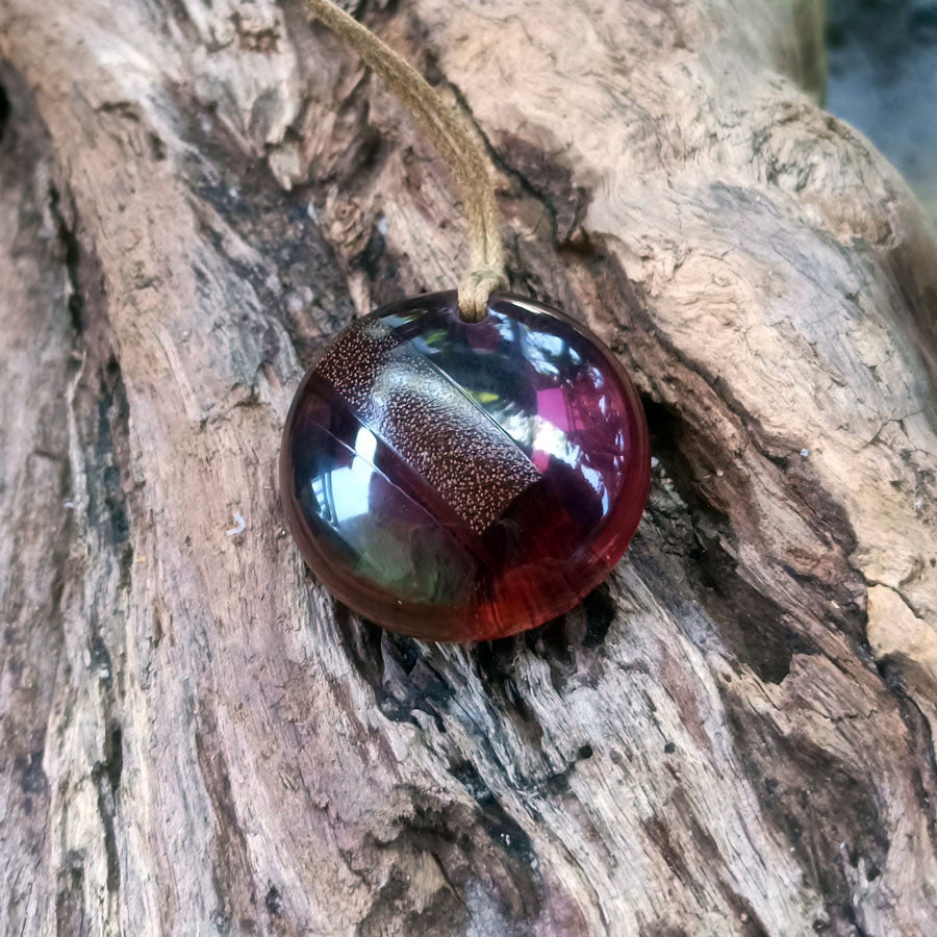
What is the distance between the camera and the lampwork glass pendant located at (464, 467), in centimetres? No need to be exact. 11 cm.
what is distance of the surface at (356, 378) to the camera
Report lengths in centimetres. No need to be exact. 12 cm.
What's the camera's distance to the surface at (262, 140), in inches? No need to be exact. 6 in.
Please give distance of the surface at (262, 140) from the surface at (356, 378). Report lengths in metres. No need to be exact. 0.05 m.
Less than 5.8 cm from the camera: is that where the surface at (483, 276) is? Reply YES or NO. NO.
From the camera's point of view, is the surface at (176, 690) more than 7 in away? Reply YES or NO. NO.
